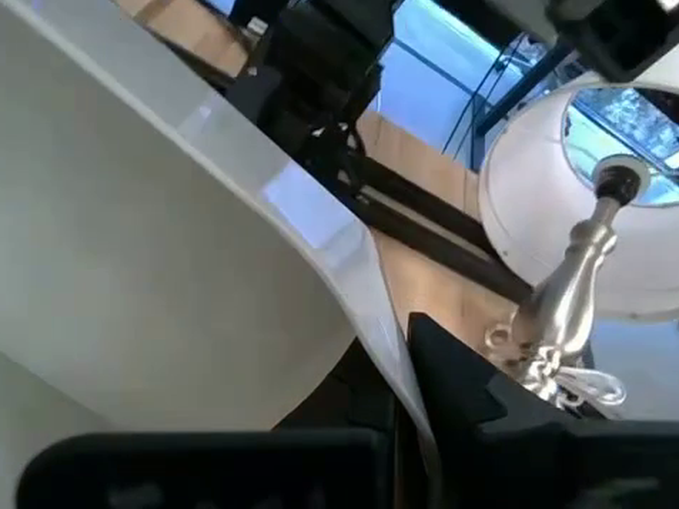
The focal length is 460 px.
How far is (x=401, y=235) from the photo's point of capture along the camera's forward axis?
0.454 m

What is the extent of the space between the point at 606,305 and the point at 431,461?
1.626 ft

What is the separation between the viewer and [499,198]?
1.567ft

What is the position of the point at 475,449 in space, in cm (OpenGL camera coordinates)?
(1.7, -2.4, -5.7)

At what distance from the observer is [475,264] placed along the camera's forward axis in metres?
0.472

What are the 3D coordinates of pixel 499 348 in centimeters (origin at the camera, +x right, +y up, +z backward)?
(13.8, -8.1, -39.2)

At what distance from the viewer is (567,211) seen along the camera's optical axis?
1.567 ft

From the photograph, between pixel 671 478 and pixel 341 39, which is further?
pixel 341 39

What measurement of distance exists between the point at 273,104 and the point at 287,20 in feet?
0.248

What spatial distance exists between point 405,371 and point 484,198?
42.9cm

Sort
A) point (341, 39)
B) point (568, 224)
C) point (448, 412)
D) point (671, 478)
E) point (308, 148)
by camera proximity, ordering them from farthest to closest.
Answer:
point (568, 224), point (308, 148), point (341, 39), point (448, 412), point (671, 478)

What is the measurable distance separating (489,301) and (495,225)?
3.12 inches

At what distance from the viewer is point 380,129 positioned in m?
0.509

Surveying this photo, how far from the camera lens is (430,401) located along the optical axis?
0.077 metres

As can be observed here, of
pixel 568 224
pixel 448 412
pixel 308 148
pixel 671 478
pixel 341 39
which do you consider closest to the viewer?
pixel 671 478

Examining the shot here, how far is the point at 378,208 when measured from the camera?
1.475 feet

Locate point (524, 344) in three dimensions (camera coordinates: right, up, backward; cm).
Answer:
(14.6, -7.1, -35.9)

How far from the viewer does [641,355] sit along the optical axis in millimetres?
2158

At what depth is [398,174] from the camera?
18.87 inches

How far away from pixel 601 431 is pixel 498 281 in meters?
0.466

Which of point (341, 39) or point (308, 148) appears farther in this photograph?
point (308, 148)

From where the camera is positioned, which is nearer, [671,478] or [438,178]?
[671,478]

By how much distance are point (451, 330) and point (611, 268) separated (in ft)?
0.718
